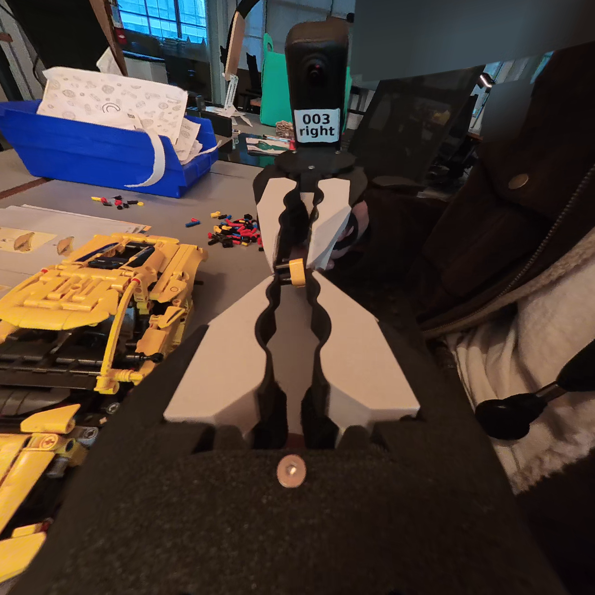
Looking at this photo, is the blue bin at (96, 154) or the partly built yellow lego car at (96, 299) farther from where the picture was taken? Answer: The blue bin
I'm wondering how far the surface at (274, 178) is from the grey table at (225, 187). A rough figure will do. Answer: Approx. 0.38 m
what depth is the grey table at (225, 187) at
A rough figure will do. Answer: Approx. 0.54 m
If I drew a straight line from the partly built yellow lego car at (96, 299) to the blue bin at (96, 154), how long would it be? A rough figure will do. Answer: Approx. 0.39 m
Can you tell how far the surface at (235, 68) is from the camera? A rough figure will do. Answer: Approx. 1.27 m
